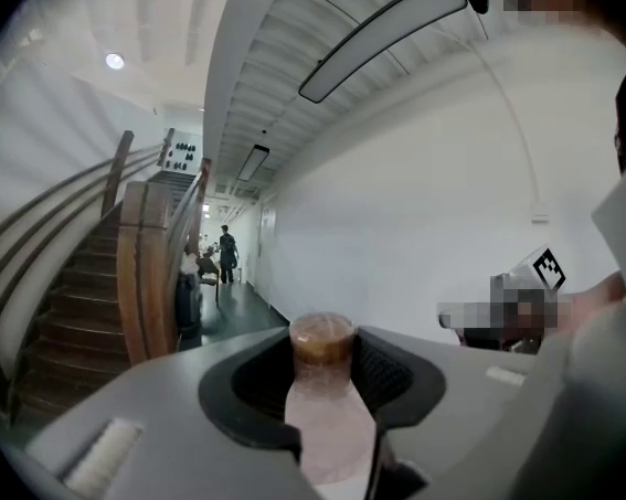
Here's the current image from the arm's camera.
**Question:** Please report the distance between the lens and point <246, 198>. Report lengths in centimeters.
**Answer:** About 428.8 centimeters.

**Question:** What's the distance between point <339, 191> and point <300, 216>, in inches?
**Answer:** About 29.5 inches.

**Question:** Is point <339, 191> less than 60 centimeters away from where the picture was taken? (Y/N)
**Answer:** N.

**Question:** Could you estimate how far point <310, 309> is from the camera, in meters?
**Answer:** About 1.811 meters.

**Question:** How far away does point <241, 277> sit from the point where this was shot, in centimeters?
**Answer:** About 535.6 centimeters.

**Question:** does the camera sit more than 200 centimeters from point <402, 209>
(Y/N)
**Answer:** N.

